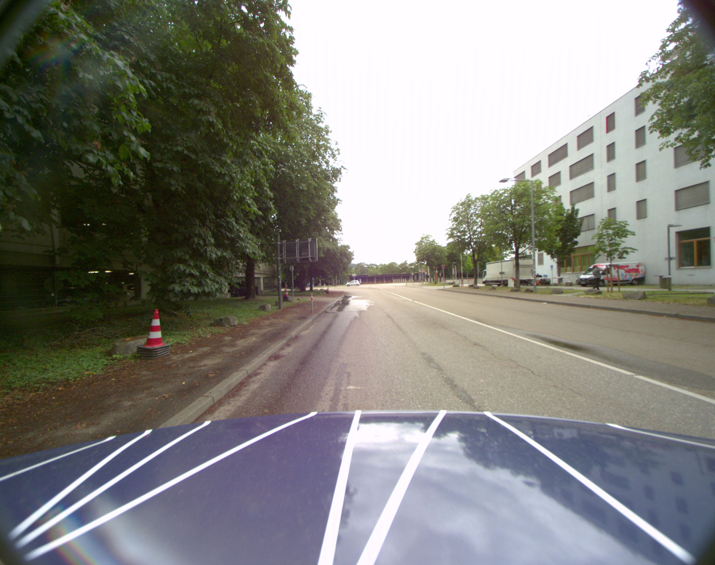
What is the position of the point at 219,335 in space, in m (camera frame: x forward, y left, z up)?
(7.65, 4.25, -1.54)

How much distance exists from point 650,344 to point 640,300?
337 inches

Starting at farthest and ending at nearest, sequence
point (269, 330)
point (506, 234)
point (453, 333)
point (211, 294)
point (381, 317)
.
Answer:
point (506, 234), point (381, 317), point (269, 330), point (453, 333), point (211, 294)

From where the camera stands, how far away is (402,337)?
24.7ft

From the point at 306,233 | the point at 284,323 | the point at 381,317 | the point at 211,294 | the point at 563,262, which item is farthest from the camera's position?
the point at 563,262

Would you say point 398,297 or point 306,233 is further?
point 398,297

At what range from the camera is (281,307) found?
45.9ft

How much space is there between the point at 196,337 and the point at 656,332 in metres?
12.7

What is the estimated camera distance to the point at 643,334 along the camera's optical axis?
6660mm

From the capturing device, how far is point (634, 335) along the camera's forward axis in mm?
6611

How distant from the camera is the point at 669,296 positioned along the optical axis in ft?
42.2

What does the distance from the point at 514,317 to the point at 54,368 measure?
42.3ft

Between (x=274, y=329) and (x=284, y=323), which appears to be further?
(x=284, y=323)

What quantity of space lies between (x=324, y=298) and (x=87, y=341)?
19.9 metres

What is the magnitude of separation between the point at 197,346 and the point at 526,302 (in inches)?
647

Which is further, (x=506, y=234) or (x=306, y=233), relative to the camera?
(x=506, y=234)

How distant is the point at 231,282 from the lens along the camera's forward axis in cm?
876

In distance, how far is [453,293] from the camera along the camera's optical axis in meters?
24.8

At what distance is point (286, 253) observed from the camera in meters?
14.5

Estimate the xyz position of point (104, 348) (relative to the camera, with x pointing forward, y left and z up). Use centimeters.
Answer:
(584, 593, -146)

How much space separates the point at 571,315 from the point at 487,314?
2.97 m

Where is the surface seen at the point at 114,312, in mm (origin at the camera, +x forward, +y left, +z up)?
(10721, 10443, -1175)

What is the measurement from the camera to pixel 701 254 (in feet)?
77.2
